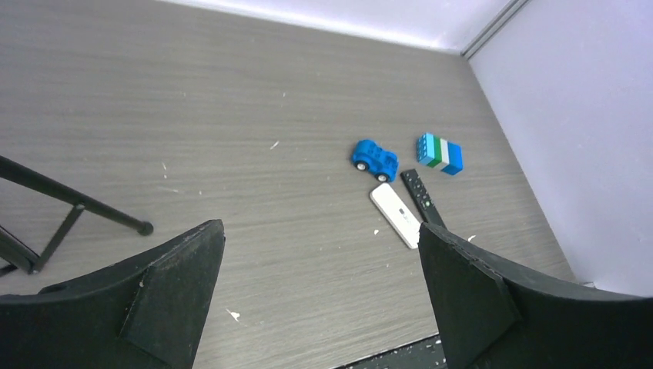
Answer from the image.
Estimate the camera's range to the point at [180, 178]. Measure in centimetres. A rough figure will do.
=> 51
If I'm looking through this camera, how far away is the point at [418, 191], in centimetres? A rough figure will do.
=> 68
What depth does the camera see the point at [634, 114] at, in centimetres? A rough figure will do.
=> 70
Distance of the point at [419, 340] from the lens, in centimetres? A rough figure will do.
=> 55
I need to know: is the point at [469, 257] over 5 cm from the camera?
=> Yep.
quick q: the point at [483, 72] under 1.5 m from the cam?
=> Yep.
